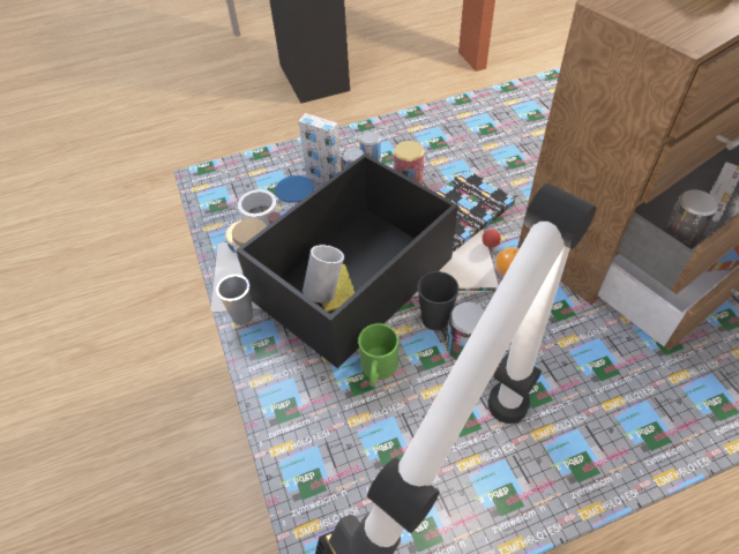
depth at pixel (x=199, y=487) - 1.86 m.
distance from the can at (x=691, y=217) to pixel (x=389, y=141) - 0.82 m.
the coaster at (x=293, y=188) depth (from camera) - 1.53 m.
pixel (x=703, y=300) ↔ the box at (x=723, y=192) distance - 0.25 m.
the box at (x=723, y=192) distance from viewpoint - 1.20 m.
